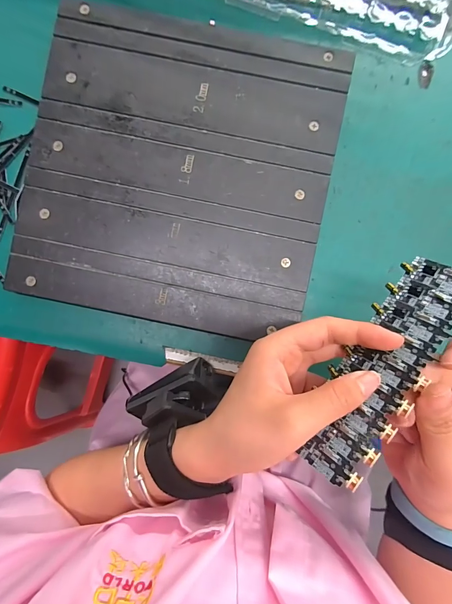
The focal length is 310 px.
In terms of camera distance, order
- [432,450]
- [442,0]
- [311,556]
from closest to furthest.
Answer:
[432,450] → [311,556] → [442,0]

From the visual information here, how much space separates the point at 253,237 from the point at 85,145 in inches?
5.78

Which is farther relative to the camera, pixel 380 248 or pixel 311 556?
pixel 380 248

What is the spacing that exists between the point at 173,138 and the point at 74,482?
0.932 ft

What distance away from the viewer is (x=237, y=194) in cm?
24.4

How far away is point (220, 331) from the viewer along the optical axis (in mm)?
238

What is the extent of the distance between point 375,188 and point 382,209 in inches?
0.70

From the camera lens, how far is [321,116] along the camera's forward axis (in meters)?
0.250

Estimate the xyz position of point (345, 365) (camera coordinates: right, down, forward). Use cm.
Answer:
(7.2, 4.0, 19.2)

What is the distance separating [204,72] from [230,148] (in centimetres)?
6.2

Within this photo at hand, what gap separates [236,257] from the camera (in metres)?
0.241

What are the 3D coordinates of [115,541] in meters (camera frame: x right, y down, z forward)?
(-0.068, 0.146, 0.178)

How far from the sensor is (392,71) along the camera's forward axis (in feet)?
0.887

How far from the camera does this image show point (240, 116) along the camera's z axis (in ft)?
0.812

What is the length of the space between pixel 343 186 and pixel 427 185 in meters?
0.067

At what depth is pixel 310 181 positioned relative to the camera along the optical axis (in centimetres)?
24.7

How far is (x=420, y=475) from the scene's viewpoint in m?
0.186

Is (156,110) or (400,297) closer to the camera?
(400,297)

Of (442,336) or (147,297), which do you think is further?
(147,297)

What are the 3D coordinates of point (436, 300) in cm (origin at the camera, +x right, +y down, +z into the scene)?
(12.1, 0.0, 18.8)

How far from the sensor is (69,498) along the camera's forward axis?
9.33 inches

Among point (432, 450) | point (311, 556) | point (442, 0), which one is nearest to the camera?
point (432, 450)

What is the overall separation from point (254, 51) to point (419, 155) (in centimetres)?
15.3
